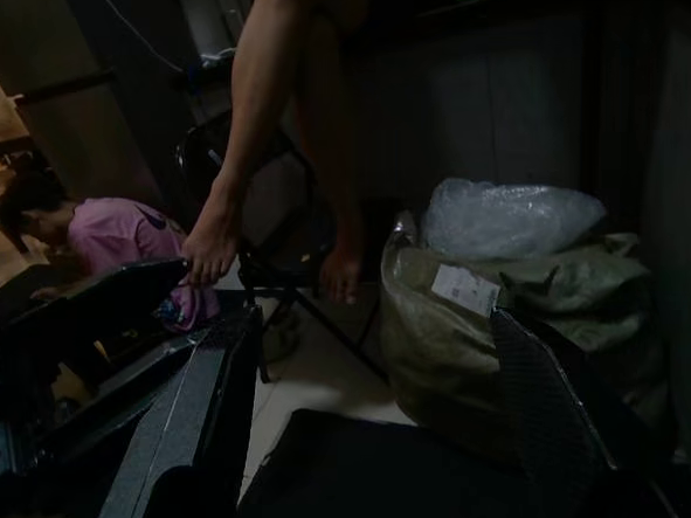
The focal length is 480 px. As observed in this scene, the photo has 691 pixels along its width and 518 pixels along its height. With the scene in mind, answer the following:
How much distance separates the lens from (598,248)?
38.45 inches

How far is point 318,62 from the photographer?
2.843 feet

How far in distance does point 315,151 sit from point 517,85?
1.693 ft

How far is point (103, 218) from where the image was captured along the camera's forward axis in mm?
1568

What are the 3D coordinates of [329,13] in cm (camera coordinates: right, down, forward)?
(-3.1, -46.2, 88.6)

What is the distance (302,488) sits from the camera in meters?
1.032

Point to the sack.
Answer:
(489, 320)

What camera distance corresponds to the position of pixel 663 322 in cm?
91.6

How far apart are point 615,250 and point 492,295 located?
0.332 metres

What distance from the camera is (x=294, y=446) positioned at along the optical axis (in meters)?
1.135

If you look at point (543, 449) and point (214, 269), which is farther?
point (214, 269)

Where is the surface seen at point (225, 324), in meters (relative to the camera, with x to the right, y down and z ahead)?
(-0.025, 0.013, 0.097)

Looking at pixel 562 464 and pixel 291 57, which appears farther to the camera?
pixel 291 57

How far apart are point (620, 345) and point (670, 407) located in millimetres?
183

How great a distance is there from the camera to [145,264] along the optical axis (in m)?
0.216

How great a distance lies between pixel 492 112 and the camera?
1.156 meters

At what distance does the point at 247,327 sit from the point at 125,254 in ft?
5.433

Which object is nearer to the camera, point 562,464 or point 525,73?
point 562,464
